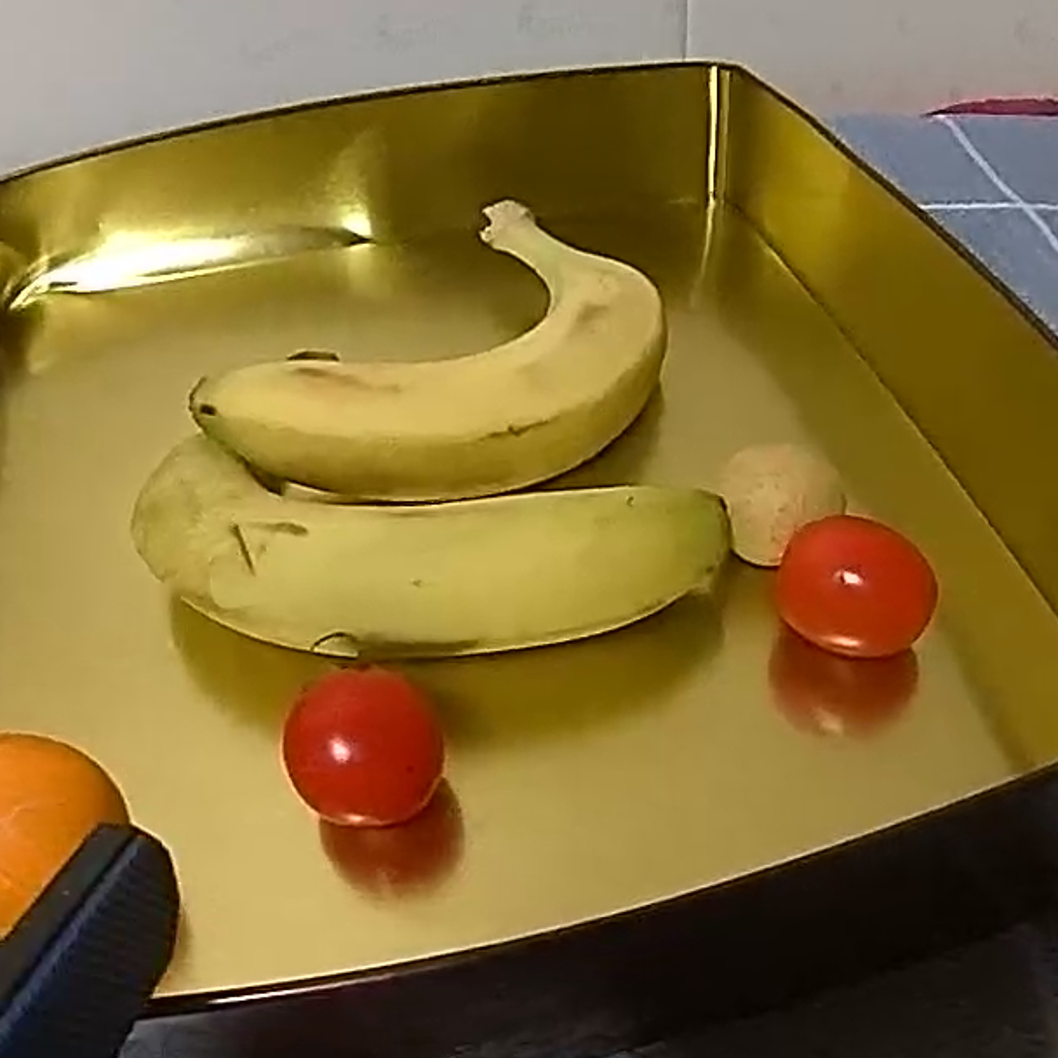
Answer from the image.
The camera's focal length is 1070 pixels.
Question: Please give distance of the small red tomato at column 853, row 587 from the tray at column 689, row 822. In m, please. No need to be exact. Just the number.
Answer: 0.05

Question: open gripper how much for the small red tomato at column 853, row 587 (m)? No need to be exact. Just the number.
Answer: 0.03

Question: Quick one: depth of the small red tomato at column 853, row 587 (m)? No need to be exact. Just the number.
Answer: 0.20

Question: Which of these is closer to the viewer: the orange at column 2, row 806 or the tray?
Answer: orange

